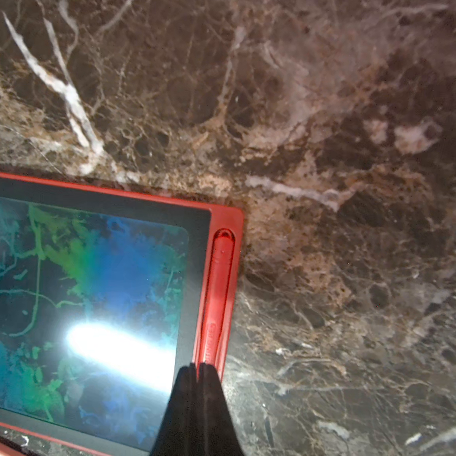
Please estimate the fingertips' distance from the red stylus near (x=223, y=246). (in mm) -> 54 mm.
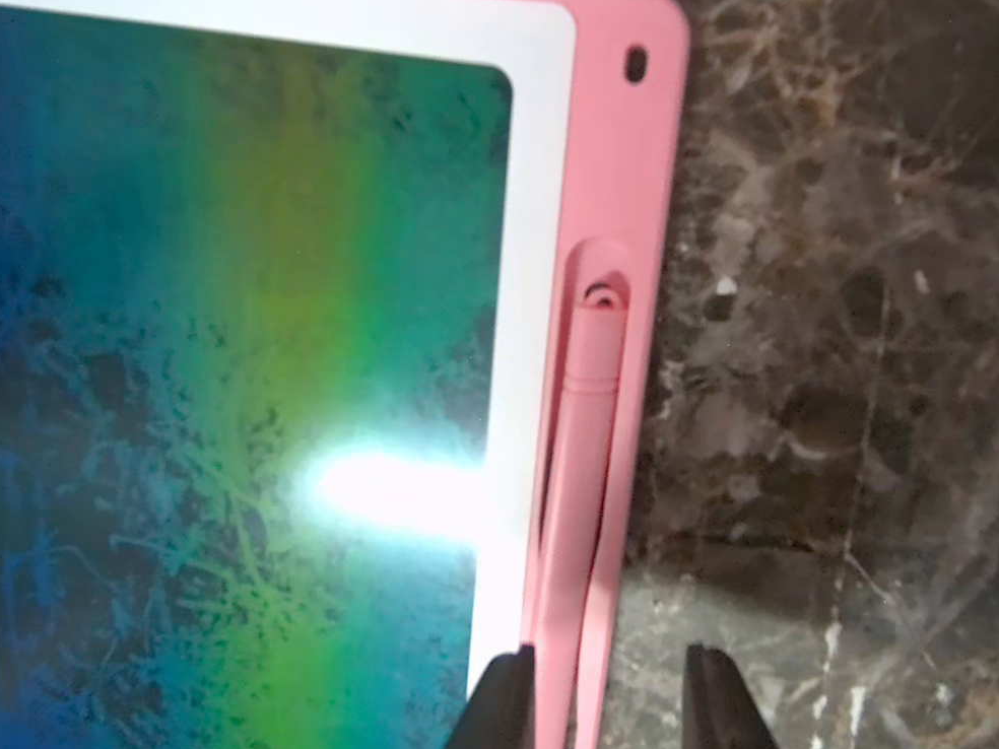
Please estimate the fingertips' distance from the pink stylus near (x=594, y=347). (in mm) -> 44 mm.
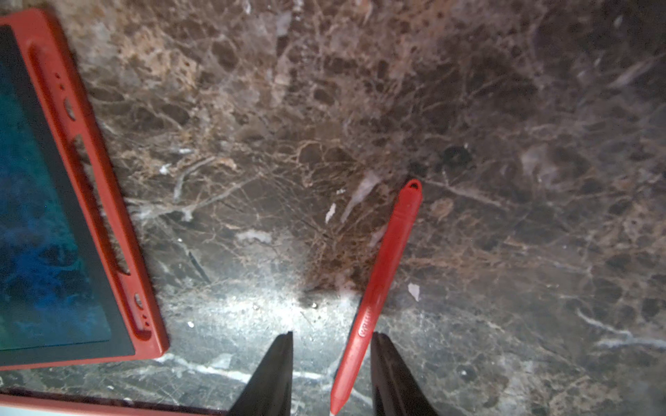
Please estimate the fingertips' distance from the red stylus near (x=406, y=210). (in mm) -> 60 mm.
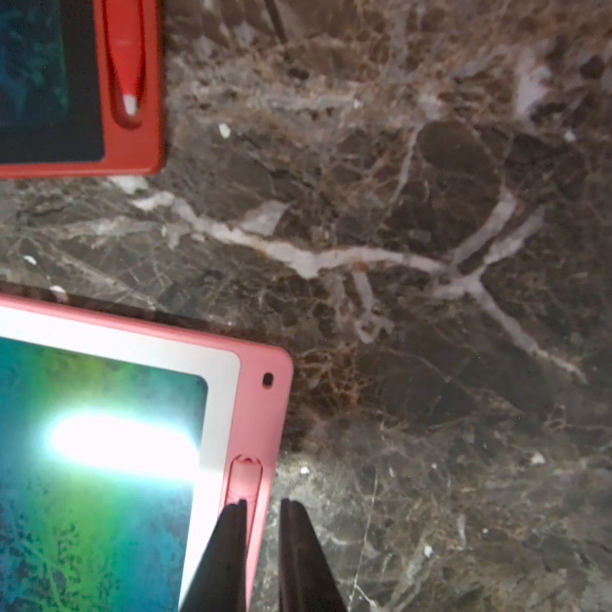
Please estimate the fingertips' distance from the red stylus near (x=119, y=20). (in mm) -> 126 mm.
